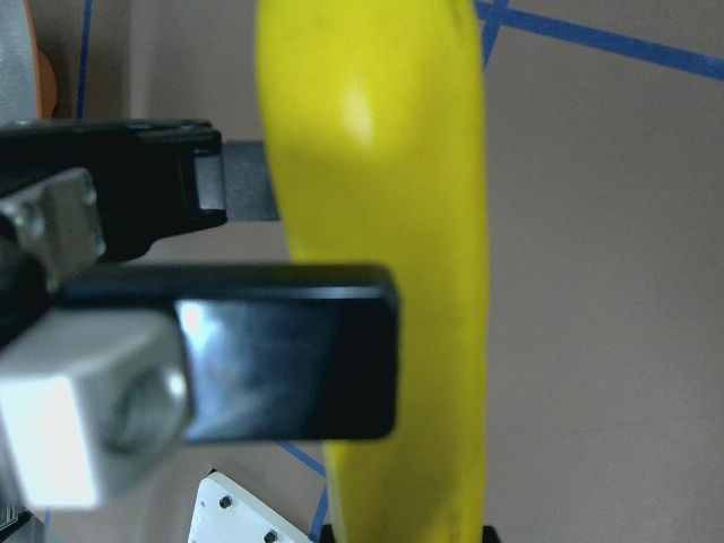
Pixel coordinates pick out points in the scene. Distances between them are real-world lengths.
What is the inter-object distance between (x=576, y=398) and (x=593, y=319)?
0.190 ft

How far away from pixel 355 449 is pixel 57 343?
0.063 metres

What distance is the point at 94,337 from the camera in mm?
62

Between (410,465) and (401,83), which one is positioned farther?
(410,465)

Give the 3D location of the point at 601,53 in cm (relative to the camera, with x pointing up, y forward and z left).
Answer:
(12.7, 30.6, -14.0)

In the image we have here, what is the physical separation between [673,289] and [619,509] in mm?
159

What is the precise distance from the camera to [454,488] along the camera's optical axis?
11.5 centimetres

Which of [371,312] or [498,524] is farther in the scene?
[498,524]

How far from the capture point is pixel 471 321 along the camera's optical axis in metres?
0.105

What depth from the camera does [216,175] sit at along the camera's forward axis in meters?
0.131

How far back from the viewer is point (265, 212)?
13.5 centimetres

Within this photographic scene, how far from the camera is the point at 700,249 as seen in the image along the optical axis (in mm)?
302

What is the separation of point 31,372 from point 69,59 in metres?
0.601

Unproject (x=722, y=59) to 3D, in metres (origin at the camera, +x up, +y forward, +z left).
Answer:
(0.113, 0.279, -0.194)

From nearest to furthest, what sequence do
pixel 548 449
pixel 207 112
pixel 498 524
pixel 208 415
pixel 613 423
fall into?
1. pixel 208 415
2. pixel 613 423
3. pixel 548 449
4. pixel 498 524
5. pixel 207 112

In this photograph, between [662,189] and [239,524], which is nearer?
[662,189]

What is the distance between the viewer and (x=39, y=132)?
0.355 feet

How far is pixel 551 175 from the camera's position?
0.334m

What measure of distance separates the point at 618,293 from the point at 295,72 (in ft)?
1.009

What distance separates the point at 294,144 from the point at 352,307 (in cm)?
3.2

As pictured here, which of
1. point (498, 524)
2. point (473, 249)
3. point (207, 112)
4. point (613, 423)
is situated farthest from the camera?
point (207, 112)

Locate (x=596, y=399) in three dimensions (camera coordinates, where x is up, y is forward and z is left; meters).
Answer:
(-0.087, 0.349, -0.157)

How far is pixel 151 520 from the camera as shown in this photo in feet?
2.107
